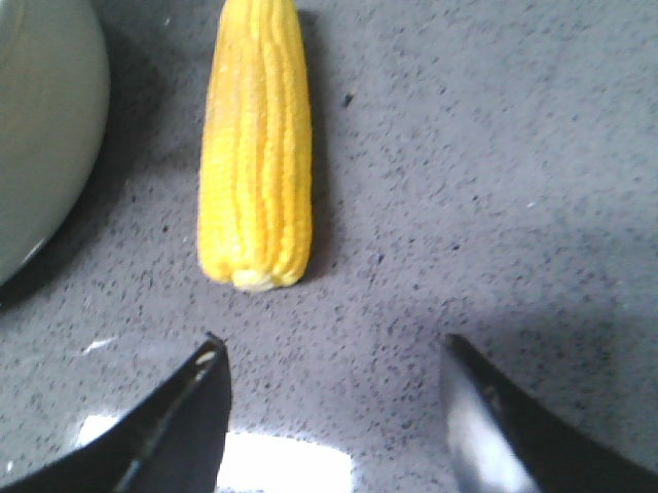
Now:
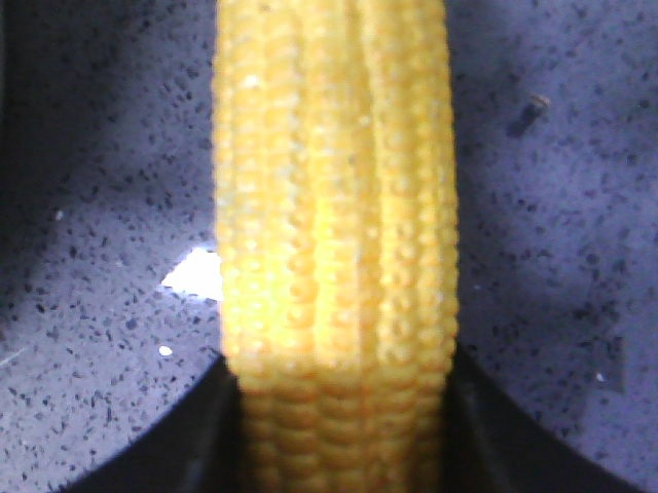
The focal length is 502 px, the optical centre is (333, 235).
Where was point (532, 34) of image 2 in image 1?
[347, 68]
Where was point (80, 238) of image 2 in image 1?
[137, 191]
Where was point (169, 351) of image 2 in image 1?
[185, 239]
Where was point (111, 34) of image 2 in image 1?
[156, 97]
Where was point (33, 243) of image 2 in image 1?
[112, 198]
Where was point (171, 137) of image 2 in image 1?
[185, 136]
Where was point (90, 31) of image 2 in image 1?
[146, 97]
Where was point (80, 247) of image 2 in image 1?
[137, 195]
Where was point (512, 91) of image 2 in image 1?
[342, 91]
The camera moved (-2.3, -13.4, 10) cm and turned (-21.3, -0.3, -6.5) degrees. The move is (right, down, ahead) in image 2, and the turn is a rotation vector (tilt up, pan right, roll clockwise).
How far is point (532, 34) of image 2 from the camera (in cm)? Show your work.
Same point in image 1: (347, 68)
Lens distortion: small
With the camera's turn undone = (347, 68) rotated by (21.3, 0.3, 6.5) degrees = (389, -178)
Shift in y = -178 - 34 = -212 px
Pixels from centre = -178 - 235 = -413 px
Depth = (focal length × move down - pixels from centre × move ahead) / shift = (502 × (-13.4) - (-413) × 10) / (-212) = (-6726.8 - (-4130)) / (-212) = -2596.8 / (-212) = 12.2 cm
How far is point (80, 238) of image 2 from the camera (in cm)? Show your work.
Same point in image 1: (137, 191)
Lens distortion: small
With the camera's turn undone = (137, 191) rotated by (21.3, 0.3, 6.5) degrees = (135, -38)
Shift in y = -38 - 238 = -276 px
Pixels from centre = -38 - 235 = -273 px
Depth = (focal length × move down - pixels from centre × move ahead) / shift = (502 × (-13.4) - (-273) × 10) / (-276) = (-6726.8 - (-2730)) / (-276) = -3996.8 / (-276) = 14.5 cm
